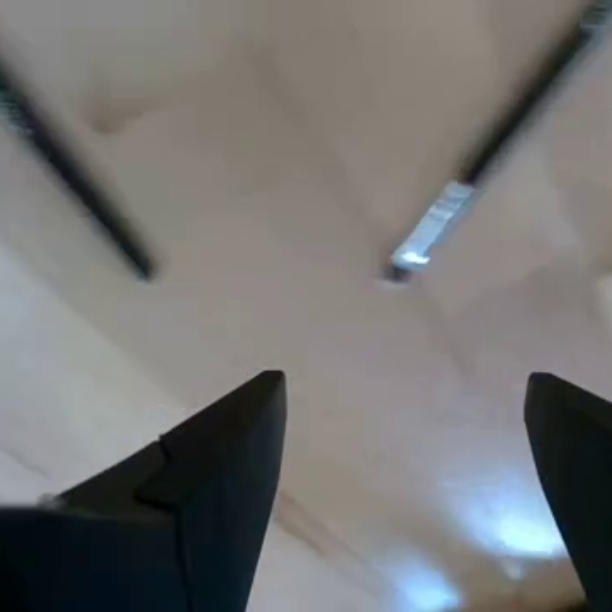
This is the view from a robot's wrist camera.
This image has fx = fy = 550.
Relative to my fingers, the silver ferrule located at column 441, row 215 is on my right.
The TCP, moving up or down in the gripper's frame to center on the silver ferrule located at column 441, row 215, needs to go 2.3 centimeters up.
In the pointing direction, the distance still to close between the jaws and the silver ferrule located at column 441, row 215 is 6.4 centimeters.
